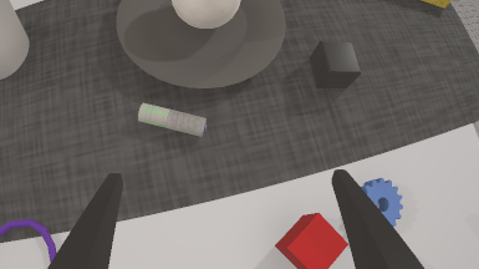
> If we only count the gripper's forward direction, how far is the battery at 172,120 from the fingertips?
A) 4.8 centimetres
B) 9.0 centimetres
B) 9.0 centimetres
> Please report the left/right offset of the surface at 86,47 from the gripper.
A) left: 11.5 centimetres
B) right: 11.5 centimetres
A) left: 11.5 centimetres
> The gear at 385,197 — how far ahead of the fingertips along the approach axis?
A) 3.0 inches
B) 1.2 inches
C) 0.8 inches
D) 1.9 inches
D) 1.9 inches
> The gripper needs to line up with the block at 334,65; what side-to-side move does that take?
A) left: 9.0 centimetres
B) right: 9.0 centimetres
B) right: 9.0 centimetres
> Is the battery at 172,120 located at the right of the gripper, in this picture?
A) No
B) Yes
A) No
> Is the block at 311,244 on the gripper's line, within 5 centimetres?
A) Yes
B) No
B) No
